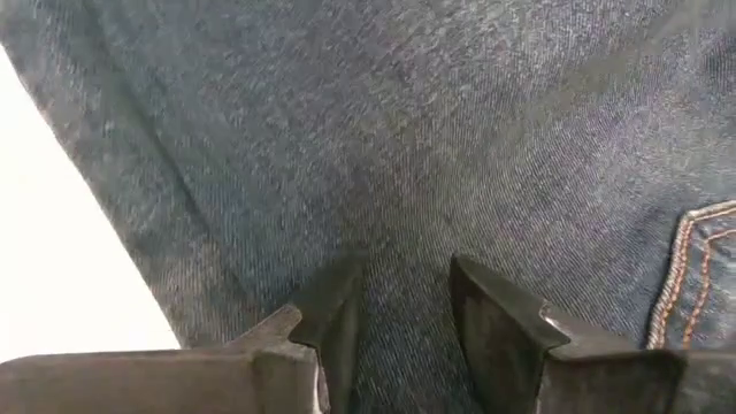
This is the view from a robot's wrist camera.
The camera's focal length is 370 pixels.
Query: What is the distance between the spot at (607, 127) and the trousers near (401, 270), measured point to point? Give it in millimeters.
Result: About 92 mm
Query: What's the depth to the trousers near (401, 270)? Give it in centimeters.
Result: About 10.9 cm
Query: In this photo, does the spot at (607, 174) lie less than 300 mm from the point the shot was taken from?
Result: Yes
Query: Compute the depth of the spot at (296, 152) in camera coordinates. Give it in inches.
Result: About 4.3 in
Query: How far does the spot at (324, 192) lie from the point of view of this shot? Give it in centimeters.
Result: About 10.9 cm
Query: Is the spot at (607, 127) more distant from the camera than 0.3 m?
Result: No
